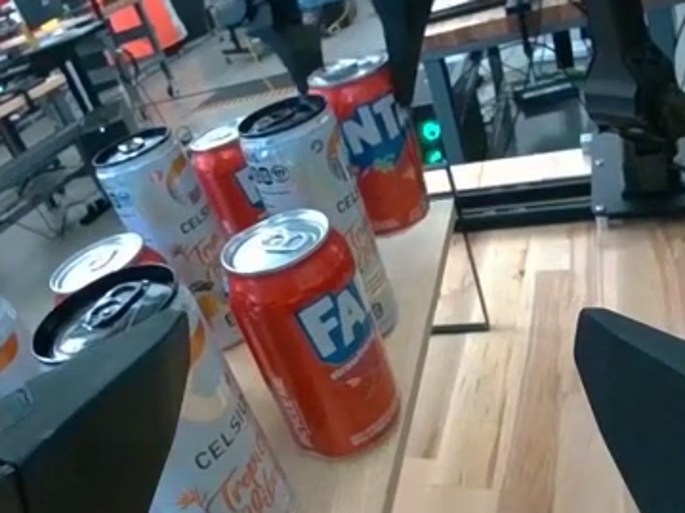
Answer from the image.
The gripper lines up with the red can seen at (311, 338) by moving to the left.
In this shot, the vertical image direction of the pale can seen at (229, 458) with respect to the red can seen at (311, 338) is down.
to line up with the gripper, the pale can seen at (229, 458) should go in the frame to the right.
